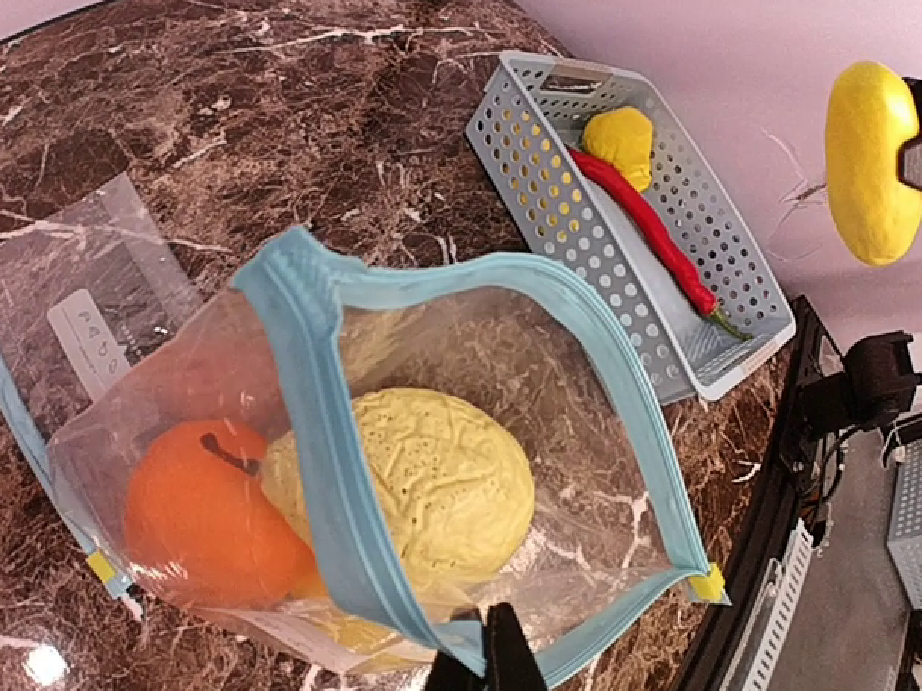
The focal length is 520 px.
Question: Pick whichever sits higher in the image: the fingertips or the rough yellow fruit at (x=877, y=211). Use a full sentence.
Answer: In the image, the rough yellow fruit at (x=877, y=211) appears higher than the fingertips.

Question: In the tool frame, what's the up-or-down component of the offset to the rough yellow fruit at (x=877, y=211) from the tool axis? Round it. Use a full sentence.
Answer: Aligning the fingers with the rough yellow fruit at (x=877, y=211), as seen in the wrist camera, takes a vertical move of 7 cm up.

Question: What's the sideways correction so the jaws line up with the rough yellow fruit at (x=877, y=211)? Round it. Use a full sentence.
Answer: Lining my fingers up with the rough yellow fruit at (x=877, y=211) takes a sideways move of 19 cm right.

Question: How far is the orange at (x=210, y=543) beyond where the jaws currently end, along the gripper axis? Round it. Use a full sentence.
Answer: The axial distance from the jaws to the orange at (x=210, y=543) is 3 cm.

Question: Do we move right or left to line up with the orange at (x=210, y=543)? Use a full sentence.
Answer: Compared with the jaws, the orange at (x=210, y=543) is off to the left.

